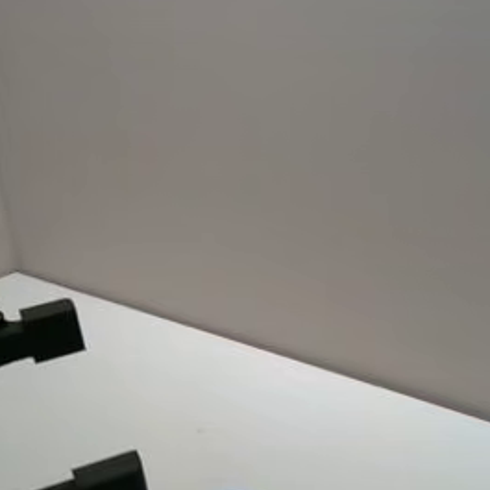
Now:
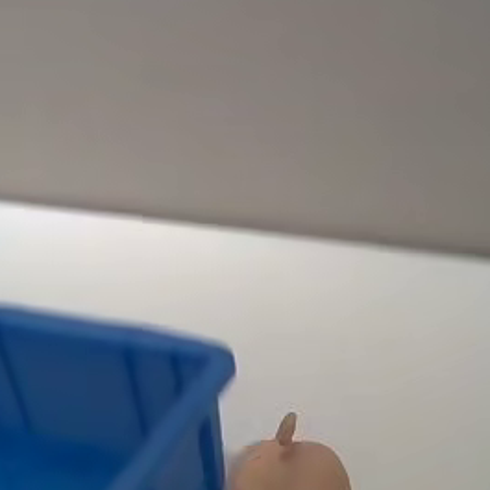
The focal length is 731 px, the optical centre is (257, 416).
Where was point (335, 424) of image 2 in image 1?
out of view
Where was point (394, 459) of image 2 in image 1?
out of view
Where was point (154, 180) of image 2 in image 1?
[425, 361]
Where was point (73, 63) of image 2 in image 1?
[369, 249]
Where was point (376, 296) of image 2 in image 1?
out of view
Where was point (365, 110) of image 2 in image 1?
out of view
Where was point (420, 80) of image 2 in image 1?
out of view
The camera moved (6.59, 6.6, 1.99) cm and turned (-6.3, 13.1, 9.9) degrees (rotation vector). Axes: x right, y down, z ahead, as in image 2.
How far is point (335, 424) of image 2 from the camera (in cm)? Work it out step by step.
Match in image 1: out of view, so can't triangulate
Depth by eye: about 37.7 cm
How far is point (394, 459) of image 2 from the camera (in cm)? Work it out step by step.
Match in image 1: out of view, so can't triangulate
Depth by eye: about 35.4 cm
